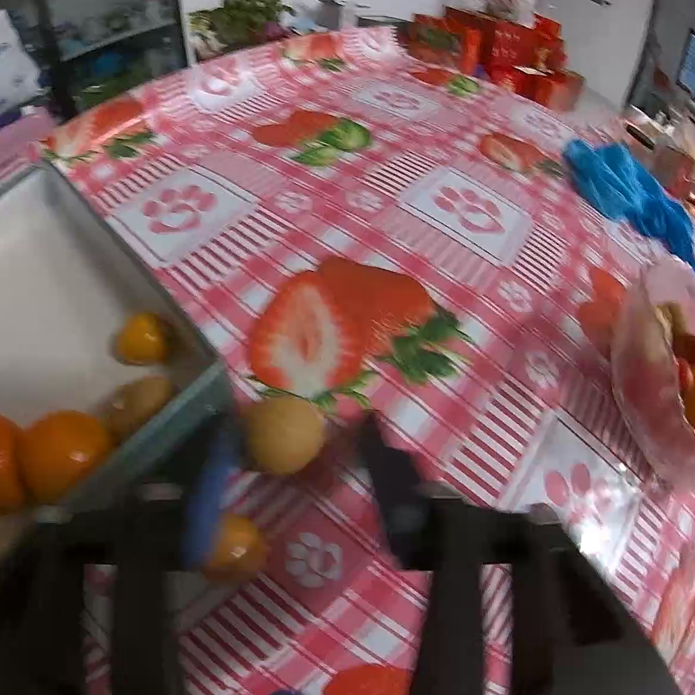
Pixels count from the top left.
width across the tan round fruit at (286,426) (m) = 0.024
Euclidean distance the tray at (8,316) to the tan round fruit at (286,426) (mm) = 167
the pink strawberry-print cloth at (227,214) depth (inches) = 7.7
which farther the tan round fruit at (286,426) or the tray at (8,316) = tray
